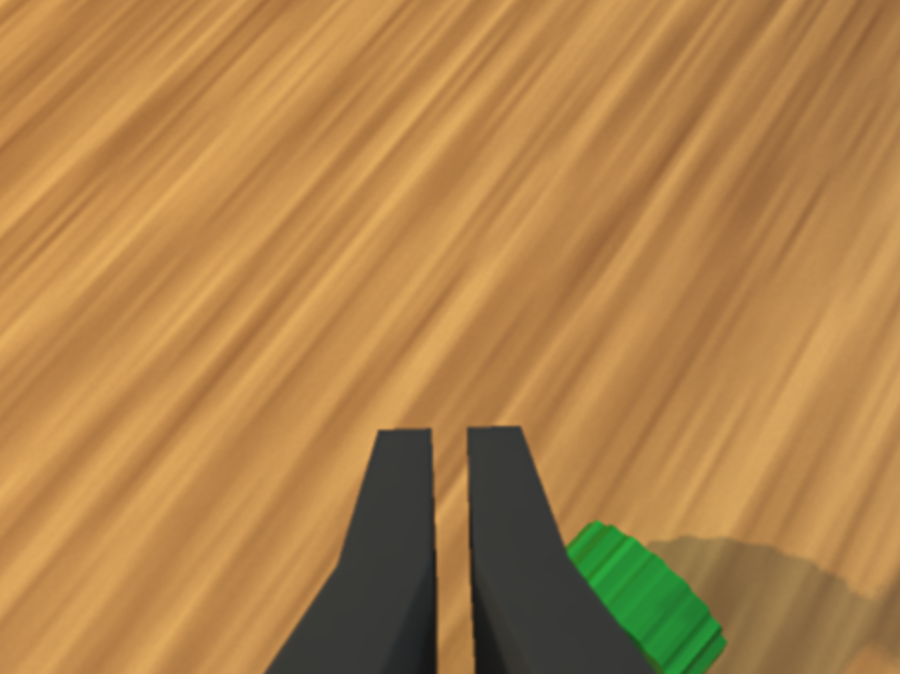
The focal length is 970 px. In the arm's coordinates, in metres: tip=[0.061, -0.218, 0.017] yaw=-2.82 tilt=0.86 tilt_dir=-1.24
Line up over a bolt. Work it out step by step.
Bolt: pixel (646, 607)
Spot straight below the gripper: (459, 604)
Offset right in the image ≈ 0.024 m
Offset up in the image ≈ -0.005 m
Image right, in the arm's axes = (cos(yaw), sin(yaw)) = (cos(-2.82), sin(-2.82)) = (-0.949, -0.316)
Image up, in the arm's axes = (-sin(yaw), cos(yaw)) = (0.316, -0.949)
Move = offset right · image right + offset up · image up = 0.024 · (-0.949, -0.316) + (-0.005) · (0.316, -0.949) = (-0.024, -0.003) m
New position = tip + move = (0.061, -0.218) + (-0.024, -0.003) = (0.037, -0.221) m
Distance to move = √((-0.024)² + (-0.003)²) = 0.024 m
Already lined up (within 0.02 m)? 0.024 ≥ 0.02, so no
